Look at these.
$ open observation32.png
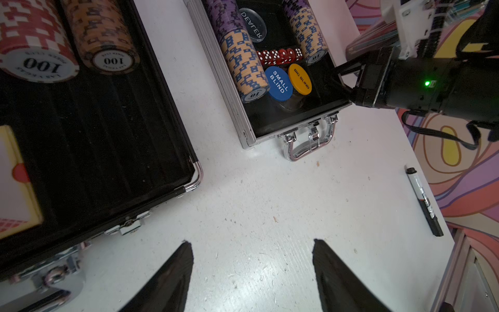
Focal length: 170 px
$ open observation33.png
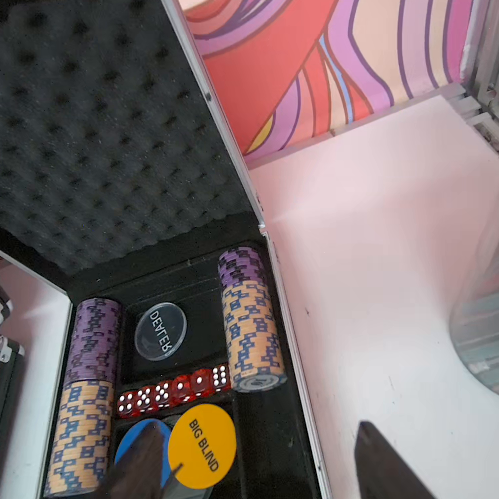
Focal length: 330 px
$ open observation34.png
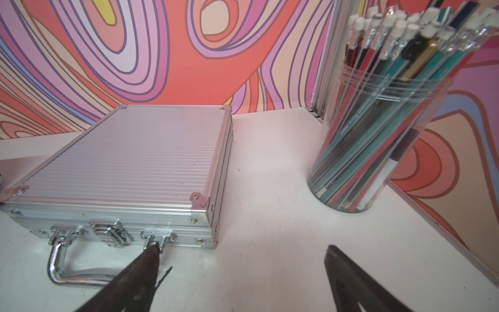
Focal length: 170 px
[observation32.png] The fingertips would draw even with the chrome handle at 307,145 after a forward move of 16.3 cm.
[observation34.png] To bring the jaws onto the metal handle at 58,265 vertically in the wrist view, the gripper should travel 7.6 cm down.
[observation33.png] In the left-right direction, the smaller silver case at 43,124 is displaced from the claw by 14.6 cm left.
